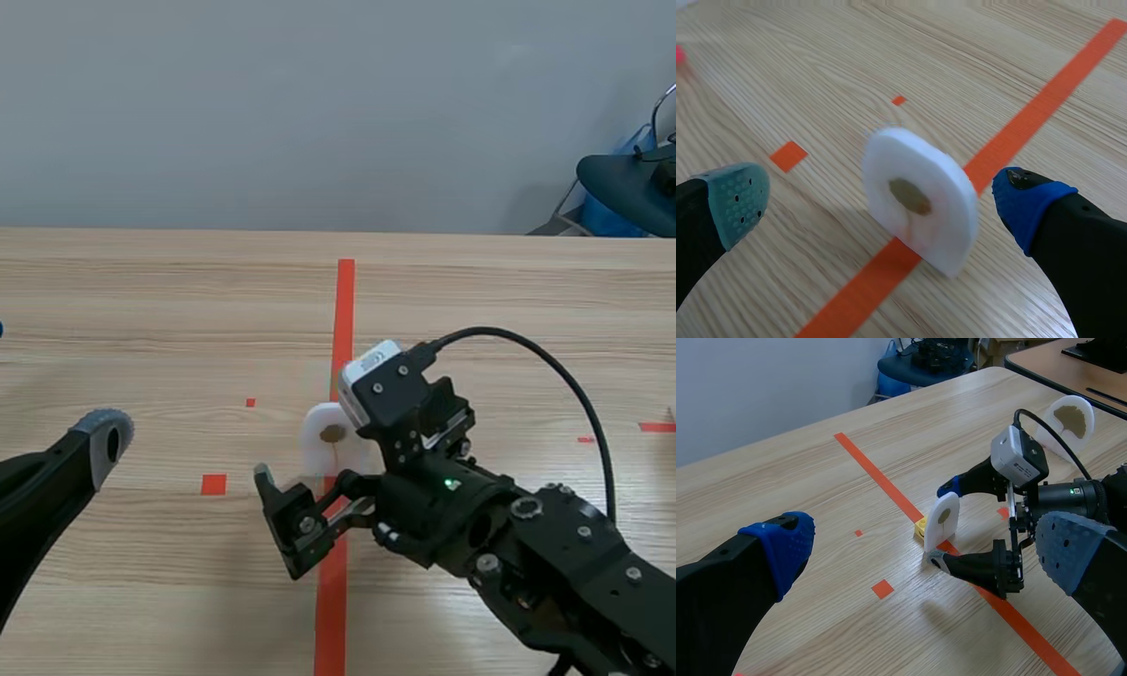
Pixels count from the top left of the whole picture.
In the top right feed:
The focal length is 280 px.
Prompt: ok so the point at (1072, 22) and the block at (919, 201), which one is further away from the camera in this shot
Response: the point at (1072, 22)

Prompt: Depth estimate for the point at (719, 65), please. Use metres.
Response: 0.236 metres

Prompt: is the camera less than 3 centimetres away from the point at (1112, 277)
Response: no

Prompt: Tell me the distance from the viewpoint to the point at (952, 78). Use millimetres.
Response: 227 millimetres

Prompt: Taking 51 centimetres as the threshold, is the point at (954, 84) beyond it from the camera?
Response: no

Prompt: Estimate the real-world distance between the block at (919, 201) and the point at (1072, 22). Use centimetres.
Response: 27.8 centimetres

